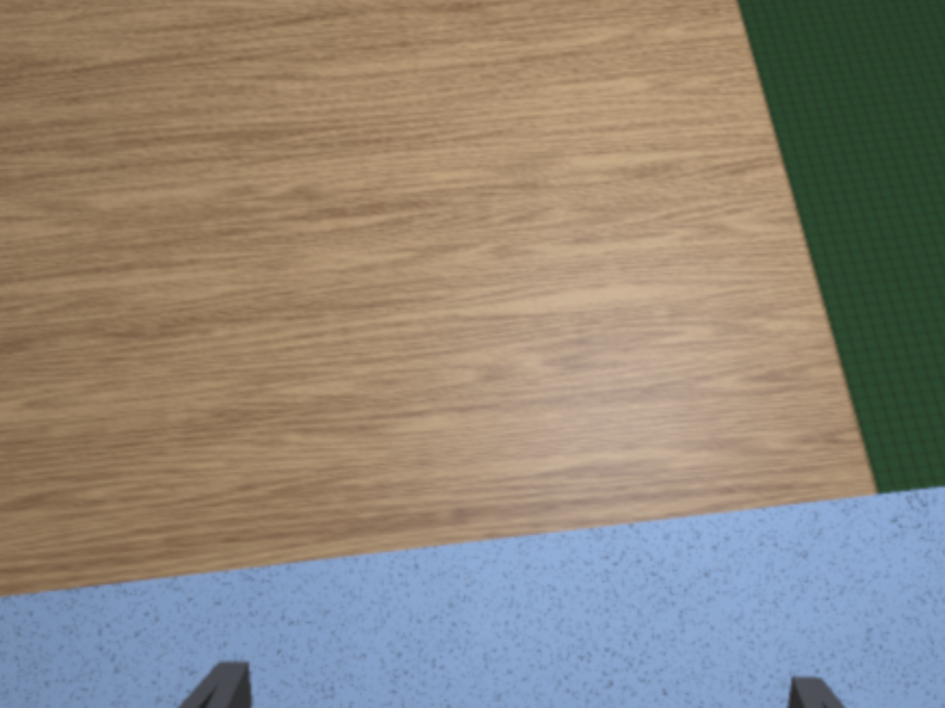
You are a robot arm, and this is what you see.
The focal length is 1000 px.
Input: In gripper coordinates, how is pixel (662, 156) offset from the fingertips? Use inches.
Output: 2.4 right / 0.6 up / 16.3 forward
Input: Still short of pixel (829, 602) after the jaws advance 20 inches straight ahead? (Y/N)
Output: N
Input: Which way to pixel (829, 602) from the tool tip, left or right?
Output: right
